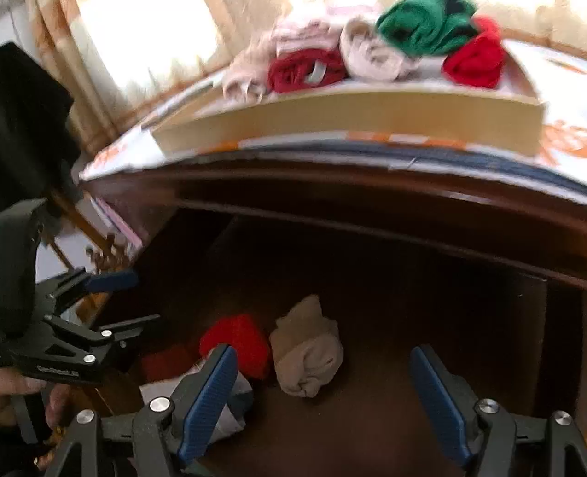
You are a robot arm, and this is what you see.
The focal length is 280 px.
> Is the beige roll located at <305, 347> nearer than 30 centimeters to the camera or not?
Yes
> How far from the camera would you say point <267, 408> is?
19.2 centimeters
> Of point <110, 287> and point <180, 307>, which sits deeper in the scene?
Point <180, 307>
